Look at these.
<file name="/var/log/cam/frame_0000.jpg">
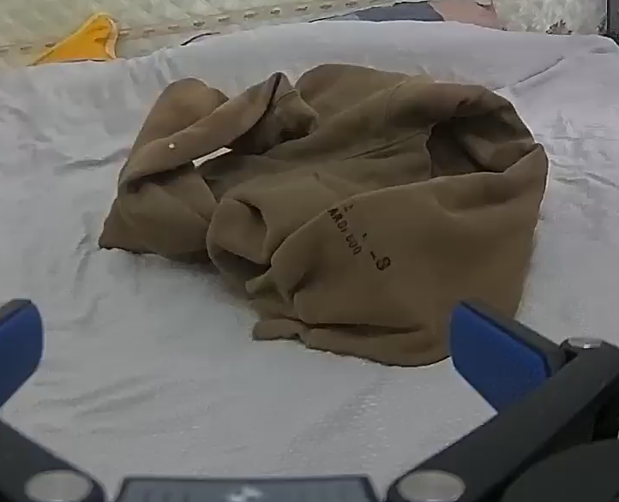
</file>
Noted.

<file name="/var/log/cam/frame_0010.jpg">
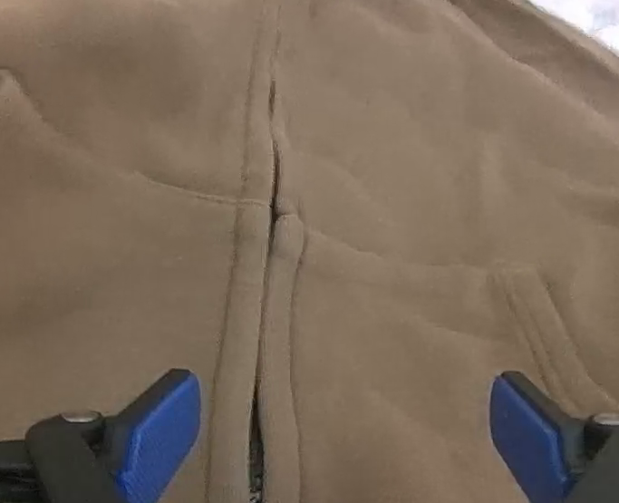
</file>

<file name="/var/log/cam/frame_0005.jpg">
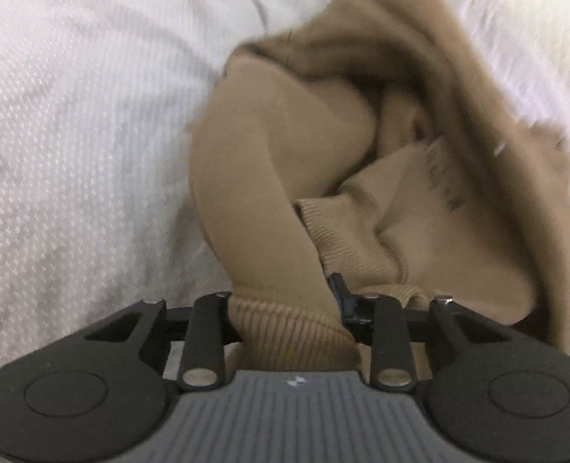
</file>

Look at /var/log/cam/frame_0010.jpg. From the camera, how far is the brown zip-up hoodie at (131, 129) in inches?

About 9.9 inches

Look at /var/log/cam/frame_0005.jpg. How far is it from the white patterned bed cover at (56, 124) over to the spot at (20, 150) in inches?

About 1.2 inches

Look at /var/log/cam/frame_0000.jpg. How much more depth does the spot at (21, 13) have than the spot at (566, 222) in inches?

About 20.8 inches

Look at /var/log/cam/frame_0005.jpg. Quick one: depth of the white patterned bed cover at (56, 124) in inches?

About 6.5 inches

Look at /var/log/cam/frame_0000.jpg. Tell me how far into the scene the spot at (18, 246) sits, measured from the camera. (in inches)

About 32.2 inches

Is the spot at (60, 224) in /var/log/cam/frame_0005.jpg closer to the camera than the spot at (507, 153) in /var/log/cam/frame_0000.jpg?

Yes

